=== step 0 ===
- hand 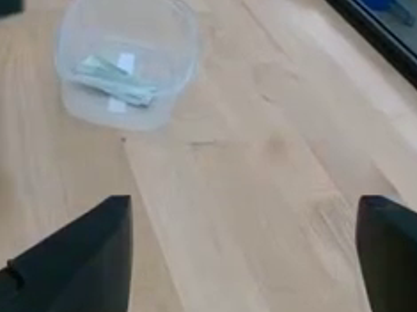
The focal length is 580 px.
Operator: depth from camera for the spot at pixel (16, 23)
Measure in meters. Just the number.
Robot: 0.469
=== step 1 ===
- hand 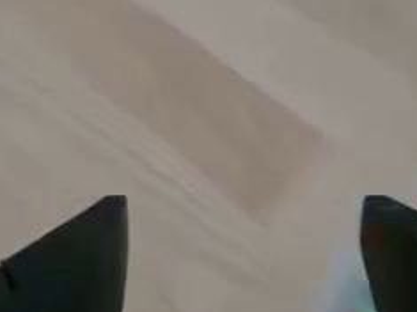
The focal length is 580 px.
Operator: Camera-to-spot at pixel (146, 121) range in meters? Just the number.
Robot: 0.252
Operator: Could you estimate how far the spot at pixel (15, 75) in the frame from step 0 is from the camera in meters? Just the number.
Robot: 0.415
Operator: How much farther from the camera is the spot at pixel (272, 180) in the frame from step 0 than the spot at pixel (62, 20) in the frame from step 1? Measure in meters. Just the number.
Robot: 0.117
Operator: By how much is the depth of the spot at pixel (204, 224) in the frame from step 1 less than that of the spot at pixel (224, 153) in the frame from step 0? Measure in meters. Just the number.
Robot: 0.177
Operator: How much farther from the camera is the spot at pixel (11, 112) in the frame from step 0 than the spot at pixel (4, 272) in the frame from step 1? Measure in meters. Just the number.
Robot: 0.309
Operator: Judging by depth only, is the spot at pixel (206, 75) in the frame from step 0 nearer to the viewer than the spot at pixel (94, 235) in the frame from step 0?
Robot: No
